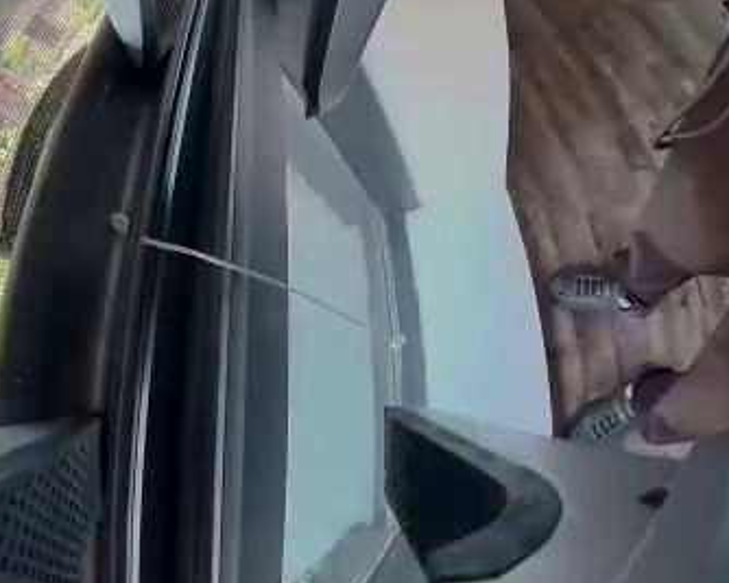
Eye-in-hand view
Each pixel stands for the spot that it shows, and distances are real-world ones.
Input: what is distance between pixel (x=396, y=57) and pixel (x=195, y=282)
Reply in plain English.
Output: The distance is about 523 millimetres.
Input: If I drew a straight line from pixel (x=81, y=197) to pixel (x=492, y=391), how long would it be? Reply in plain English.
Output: It's about 886 millimetres.
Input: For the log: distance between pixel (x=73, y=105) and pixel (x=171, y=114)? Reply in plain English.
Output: They're about 34 millimetres apart.
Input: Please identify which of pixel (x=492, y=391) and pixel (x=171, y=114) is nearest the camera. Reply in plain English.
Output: Looks like pixel (x=171, y=114).
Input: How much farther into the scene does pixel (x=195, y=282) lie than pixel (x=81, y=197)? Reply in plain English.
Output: Looks like 30 millimetres.
